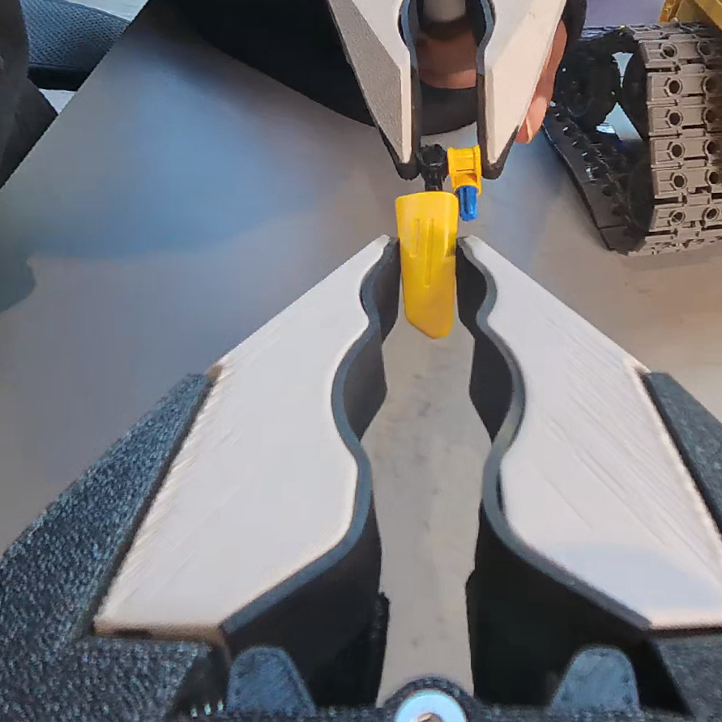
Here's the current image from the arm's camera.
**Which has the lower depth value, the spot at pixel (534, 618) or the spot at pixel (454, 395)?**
the spot at pixel (534, 618)

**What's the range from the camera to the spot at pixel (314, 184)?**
11.4 inches

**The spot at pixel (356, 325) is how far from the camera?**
4.1 inches

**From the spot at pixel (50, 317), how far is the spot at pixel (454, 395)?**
5.7 inches

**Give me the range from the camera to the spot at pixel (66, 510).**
3.2 inches

